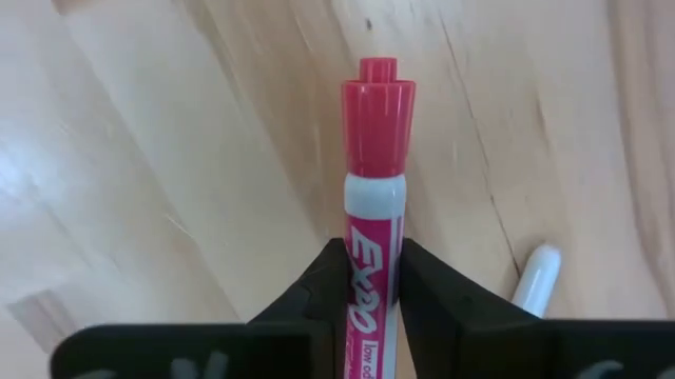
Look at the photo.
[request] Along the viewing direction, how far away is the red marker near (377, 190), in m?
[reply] That's 0.085 m.
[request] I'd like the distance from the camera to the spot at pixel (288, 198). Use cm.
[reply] Depth: 12.6 cm.
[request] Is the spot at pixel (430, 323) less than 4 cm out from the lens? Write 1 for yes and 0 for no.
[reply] 0
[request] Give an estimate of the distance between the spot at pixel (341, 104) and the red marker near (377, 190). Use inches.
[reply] 1.7 in
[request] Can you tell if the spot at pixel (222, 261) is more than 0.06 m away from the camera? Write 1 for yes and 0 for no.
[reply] 1
